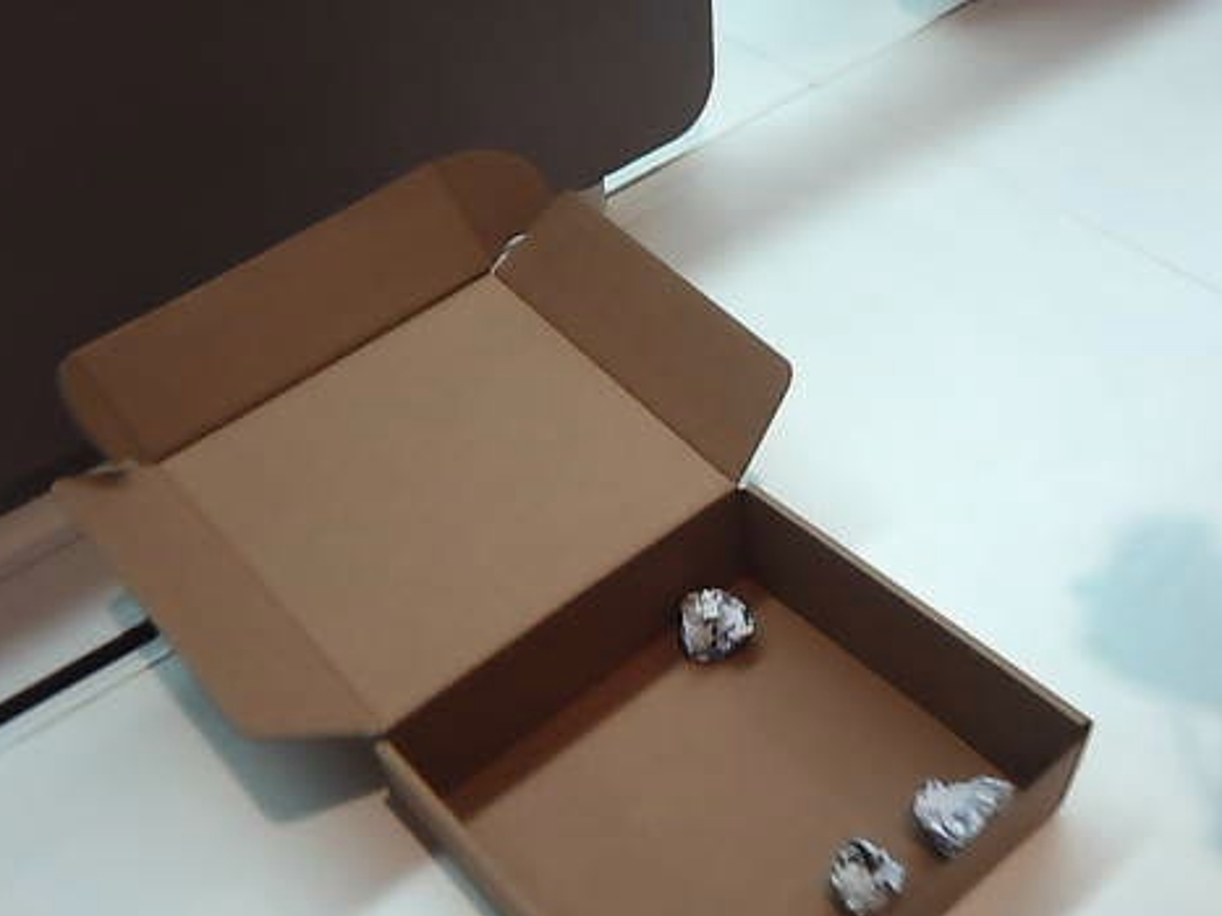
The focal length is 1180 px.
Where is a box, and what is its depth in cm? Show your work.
Location: (417, 495)
Endpoints: (380, 749), (787, 376)
Size in the image = √((787 - 380)² + (749 - 376)²) = 552 px
Actual size ≈ 23.8 cm
Distance = focal length · actual size / size in the image = 1180 · 23.8 / 552 = 50.9 cm
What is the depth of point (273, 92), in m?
0.58
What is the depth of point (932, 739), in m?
0.51
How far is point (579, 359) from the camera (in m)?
0.57
